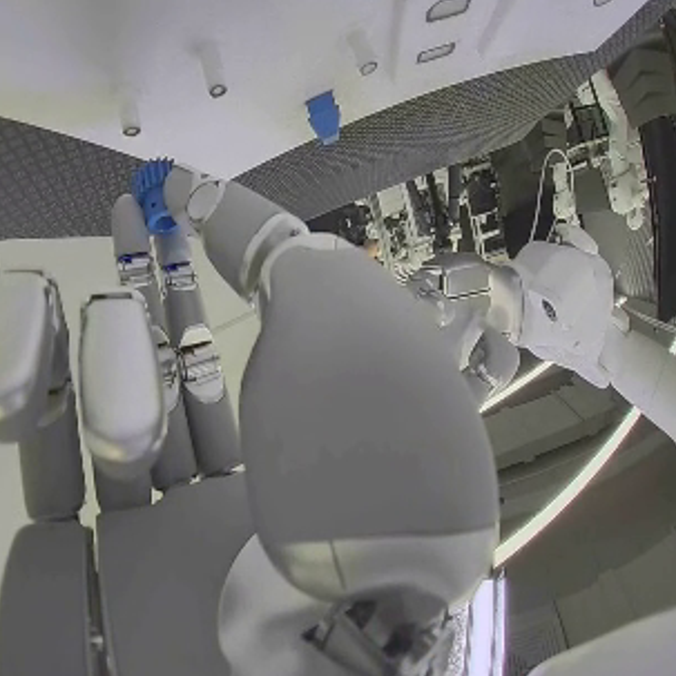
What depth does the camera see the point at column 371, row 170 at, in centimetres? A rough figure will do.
43 centimetres.
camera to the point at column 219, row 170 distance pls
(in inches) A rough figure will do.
9 inches.
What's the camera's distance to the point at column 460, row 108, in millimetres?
294 millimetres.
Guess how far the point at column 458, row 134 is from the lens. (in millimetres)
390 millimetres.
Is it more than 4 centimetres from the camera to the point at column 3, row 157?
Yes.
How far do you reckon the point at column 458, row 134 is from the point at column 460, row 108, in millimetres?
105 millimetres.
